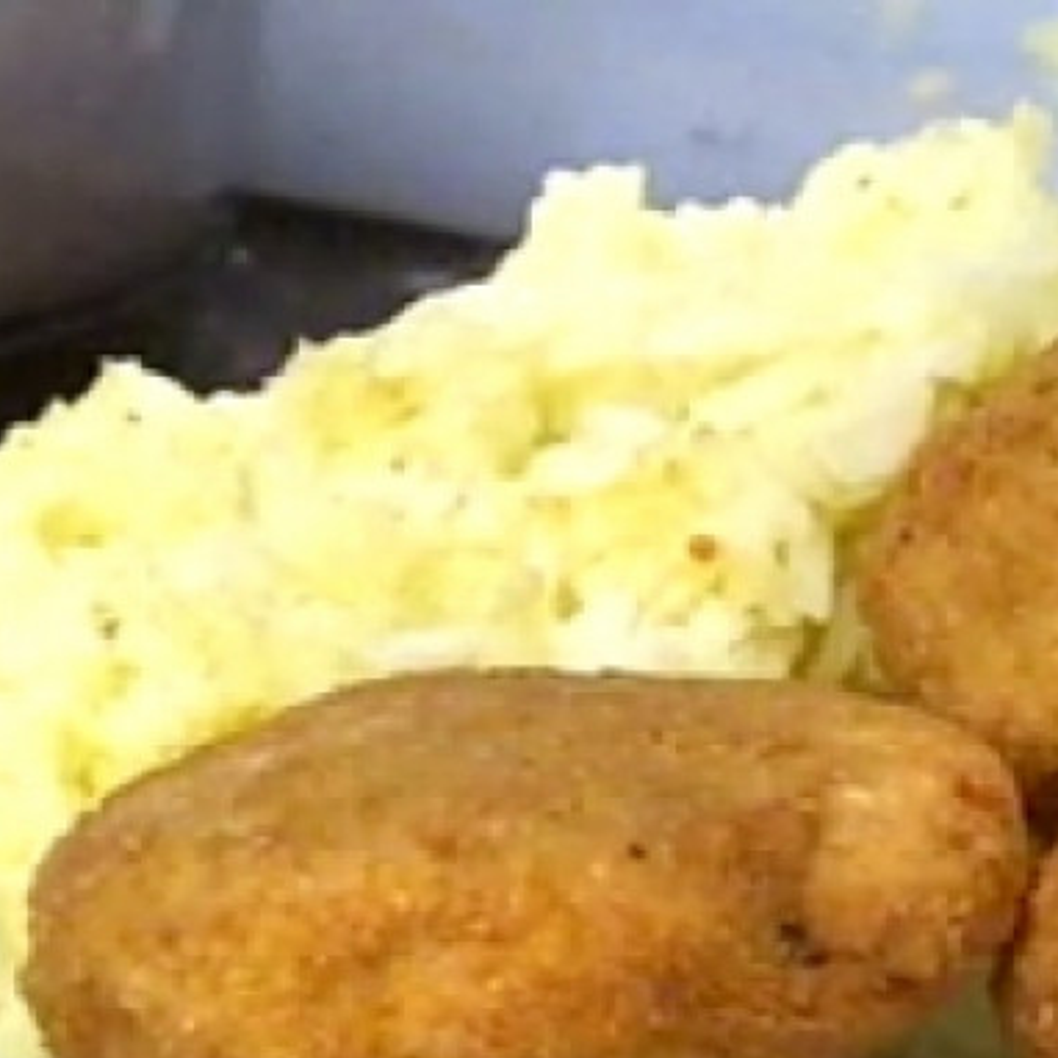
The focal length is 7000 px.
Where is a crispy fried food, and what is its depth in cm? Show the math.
Pixel: (524, 904)
Edge pixels: (34, 954), (1023, 862)
Size in pixels = √((1023 − 34)² + (954 − 862)²) = 993 px
True size ≈ 8.7 cm
Depth = focal length × true size / size in pixels = 7000 × 8.7 / 993 = 61.3 cm
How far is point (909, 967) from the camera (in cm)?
60.6
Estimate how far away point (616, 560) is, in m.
0.680
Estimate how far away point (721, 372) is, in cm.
71.1
